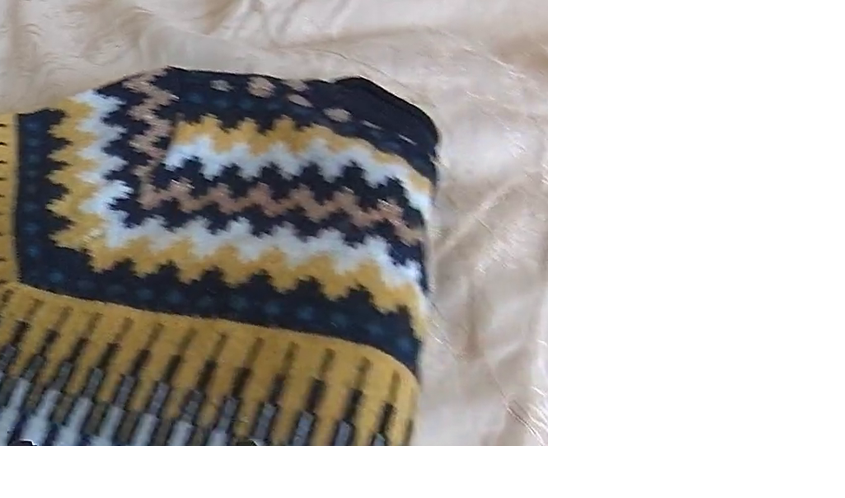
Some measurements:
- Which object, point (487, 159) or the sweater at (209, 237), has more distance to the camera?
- My answer is point (487, 159).
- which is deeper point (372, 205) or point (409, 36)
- Point (409, 36) is further away.
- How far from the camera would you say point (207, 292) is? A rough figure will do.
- That's 9 inches.
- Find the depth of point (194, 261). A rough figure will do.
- The depth is 9 inches.
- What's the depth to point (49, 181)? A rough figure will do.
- Depth: 10 inches.
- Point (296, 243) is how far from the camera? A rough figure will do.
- 9 inches from the camera.
